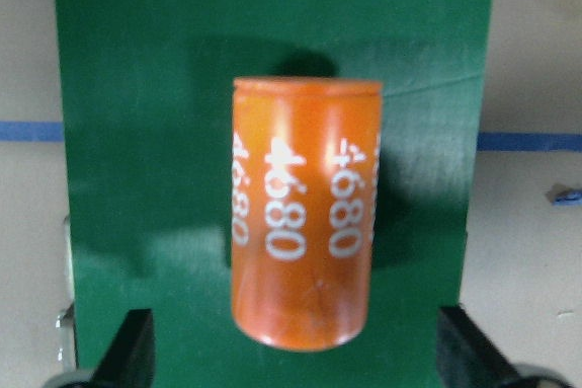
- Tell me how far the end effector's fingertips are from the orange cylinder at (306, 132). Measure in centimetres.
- Roughly 7 centimetres
